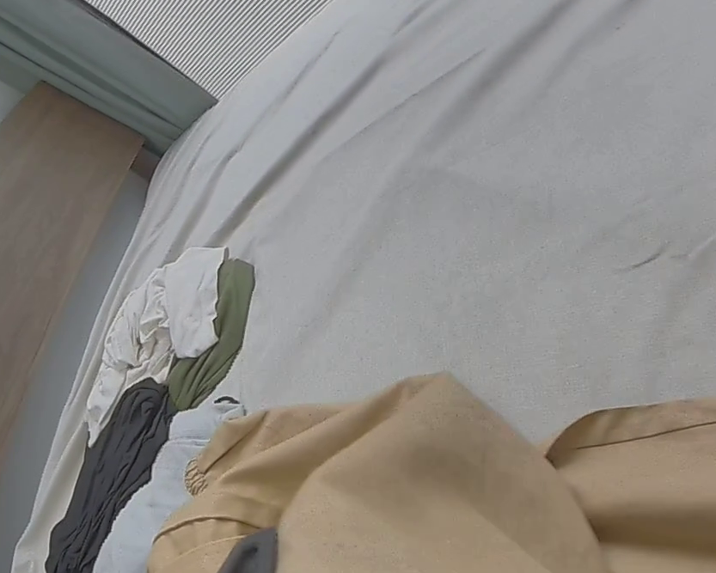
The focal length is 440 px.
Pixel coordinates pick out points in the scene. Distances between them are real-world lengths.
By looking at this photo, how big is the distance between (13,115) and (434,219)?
1.252 meters

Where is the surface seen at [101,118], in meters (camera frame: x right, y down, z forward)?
(-0.781, -0.536, 1.195)

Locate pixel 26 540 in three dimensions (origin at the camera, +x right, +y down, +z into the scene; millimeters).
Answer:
(-557, 444, 562)

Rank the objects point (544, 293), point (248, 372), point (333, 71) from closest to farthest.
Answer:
1. point (544, 293)
2. point (248, 372)
3. point (333, 71)

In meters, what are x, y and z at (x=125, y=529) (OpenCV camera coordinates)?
(-0.231, 0.252, 0.379)

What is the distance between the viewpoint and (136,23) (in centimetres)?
107.8

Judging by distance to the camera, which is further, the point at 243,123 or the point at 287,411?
the point at 243,123

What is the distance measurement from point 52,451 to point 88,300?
0.424m

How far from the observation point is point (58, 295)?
2.960ft

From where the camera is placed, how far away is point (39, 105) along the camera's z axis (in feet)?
3.420

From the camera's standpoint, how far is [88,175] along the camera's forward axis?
3.578 feet

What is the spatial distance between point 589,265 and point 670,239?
51 mm

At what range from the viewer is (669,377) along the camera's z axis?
203 millimetres

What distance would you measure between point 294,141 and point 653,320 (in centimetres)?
51.8

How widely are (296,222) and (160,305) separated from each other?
0.213 meters

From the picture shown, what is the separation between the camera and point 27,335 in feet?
2.664

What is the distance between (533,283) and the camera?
0.931 ft

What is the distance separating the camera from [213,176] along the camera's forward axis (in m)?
0.809

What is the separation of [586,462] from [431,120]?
34.6 centimetres

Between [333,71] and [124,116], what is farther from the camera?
[124,116]

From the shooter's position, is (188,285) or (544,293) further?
(188,285)

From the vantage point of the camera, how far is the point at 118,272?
0.958 m

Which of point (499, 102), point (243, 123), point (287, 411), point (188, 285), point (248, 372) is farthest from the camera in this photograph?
point (243, 123)
